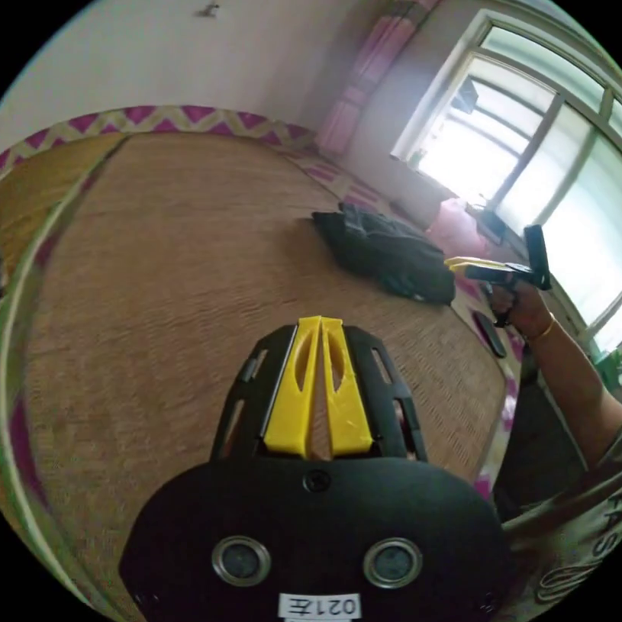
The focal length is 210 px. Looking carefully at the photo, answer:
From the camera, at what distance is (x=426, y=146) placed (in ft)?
3.595

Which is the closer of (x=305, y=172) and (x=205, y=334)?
(x=205, y=334)

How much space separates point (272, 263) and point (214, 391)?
264 millimetres

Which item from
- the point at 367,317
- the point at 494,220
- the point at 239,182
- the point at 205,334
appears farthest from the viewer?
the point at 494,220

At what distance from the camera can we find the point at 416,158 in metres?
1.140

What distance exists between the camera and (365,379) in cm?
8.1

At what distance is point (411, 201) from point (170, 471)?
62.56 inches

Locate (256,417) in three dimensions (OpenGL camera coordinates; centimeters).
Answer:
(-1.9, -3.7, -6.8)

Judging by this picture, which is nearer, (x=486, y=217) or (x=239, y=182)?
(x=239, y=182)

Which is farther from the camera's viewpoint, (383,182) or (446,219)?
(383,182)

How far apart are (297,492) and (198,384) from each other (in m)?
0.221

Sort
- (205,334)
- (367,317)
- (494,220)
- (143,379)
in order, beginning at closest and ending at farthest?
1. (143,379)
2. (205,334)
3. (367,317)
4. (494,220)

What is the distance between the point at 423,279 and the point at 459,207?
1.820 feet

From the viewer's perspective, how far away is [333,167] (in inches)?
55.18

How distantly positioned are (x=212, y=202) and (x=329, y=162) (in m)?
1.394

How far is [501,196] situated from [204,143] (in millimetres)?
1701

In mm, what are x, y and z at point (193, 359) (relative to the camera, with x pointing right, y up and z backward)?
(-143, -58, -237)

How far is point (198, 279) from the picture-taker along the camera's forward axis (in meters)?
0.320

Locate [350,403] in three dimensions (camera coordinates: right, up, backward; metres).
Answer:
(0.014, -0.033, -0.073)

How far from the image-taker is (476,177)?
0.955 metres

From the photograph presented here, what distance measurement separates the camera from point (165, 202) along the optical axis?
42.5 cm

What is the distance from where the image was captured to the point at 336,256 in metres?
0.510

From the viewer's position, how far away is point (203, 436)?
185mm
